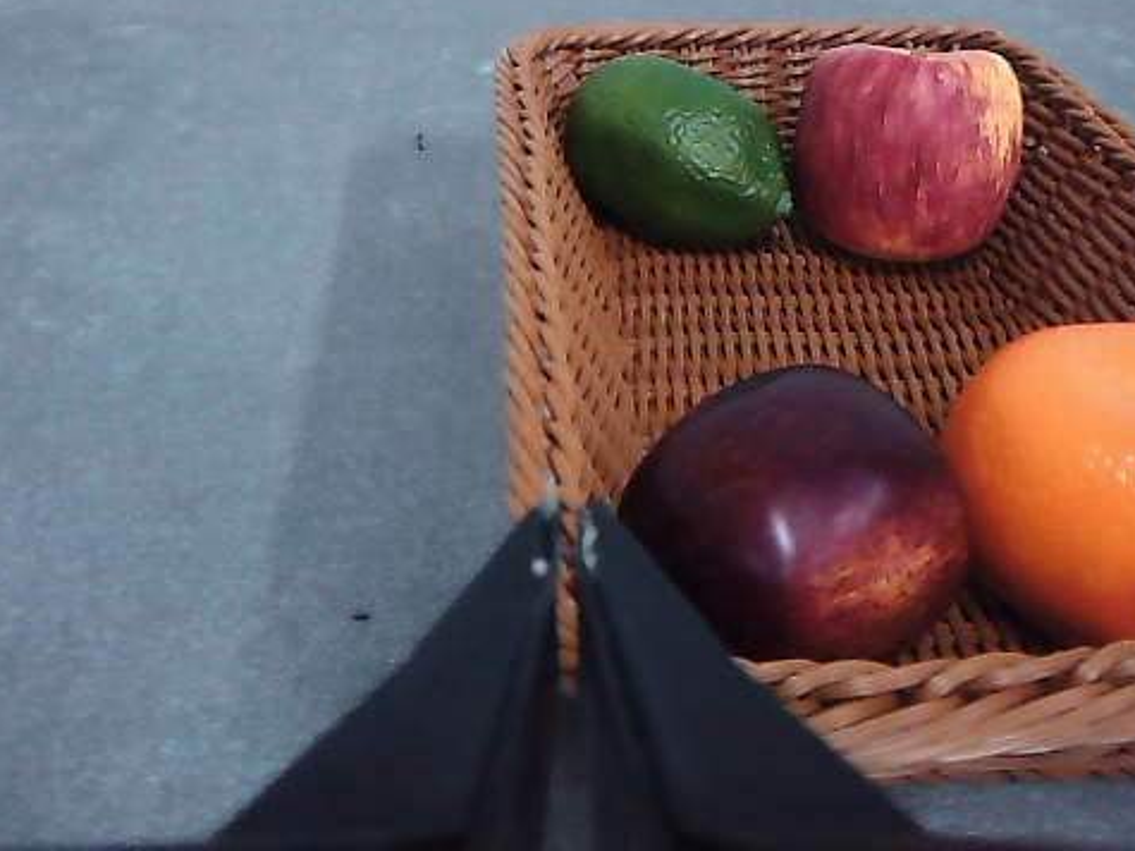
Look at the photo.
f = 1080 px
gripper aperture needed for the green fruit?
2.3 inches
Length of the straight line joining the green fruit at (675, 147) and the dark red apple at (801, 507)?
6.8 inches
Say which is nearer to the lens: the dark red apple or the green fruit.
The dark red apple
